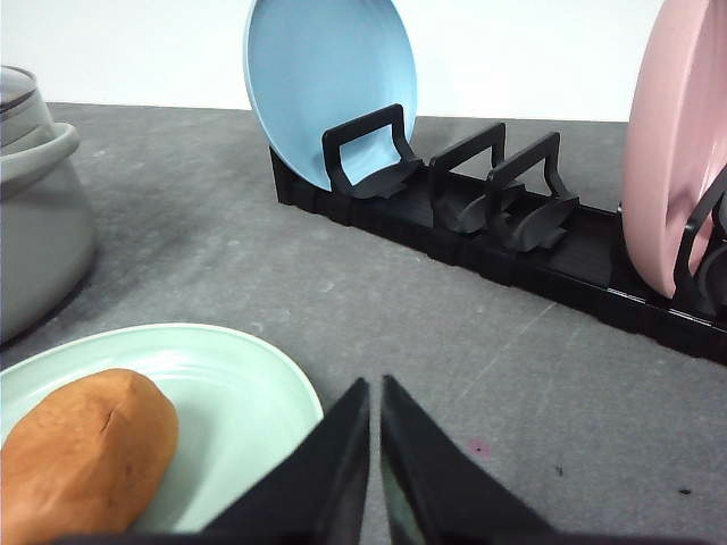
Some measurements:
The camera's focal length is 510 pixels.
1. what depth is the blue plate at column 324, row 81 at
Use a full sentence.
The blue plate at column 324, row 81 is at a depth of 18.6in.
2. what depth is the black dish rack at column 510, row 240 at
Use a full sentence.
The black dish rack at column 510, row 240 is at a depth of 14.3in.
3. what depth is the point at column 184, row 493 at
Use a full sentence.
The point at column 184, row 493 is at a depth of 9.3in.
